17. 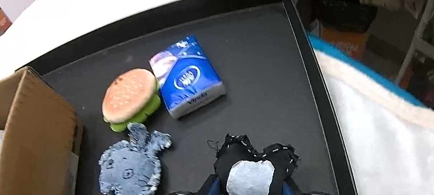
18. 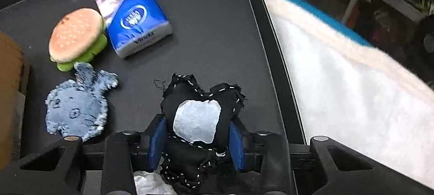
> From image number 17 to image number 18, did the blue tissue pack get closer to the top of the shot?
Yes
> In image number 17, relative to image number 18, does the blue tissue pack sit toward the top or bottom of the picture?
Bottom
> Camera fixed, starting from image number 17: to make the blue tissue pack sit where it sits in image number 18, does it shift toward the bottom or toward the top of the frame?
Toward the top
